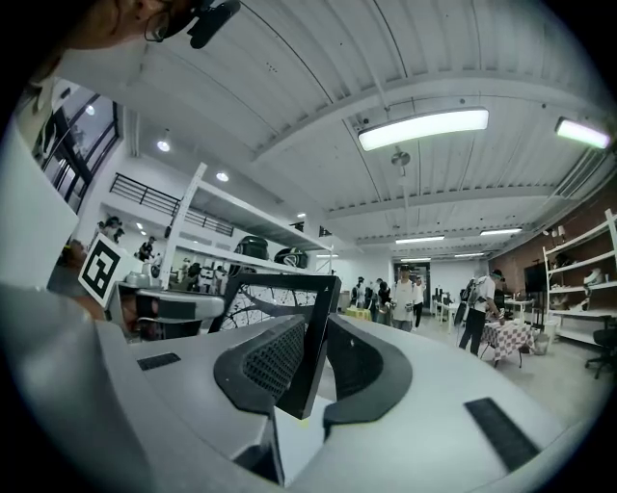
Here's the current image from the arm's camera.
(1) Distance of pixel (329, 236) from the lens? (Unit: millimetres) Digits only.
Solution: 5572
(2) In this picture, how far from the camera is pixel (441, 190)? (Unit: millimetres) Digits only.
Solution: 1969
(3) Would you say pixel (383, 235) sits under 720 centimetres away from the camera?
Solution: Yes
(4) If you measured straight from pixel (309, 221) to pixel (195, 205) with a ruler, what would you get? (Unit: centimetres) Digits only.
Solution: 202.1
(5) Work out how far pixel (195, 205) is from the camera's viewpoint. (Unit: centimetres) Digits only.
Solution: 118.7
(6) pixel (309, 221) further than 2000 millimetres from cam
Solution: Yes
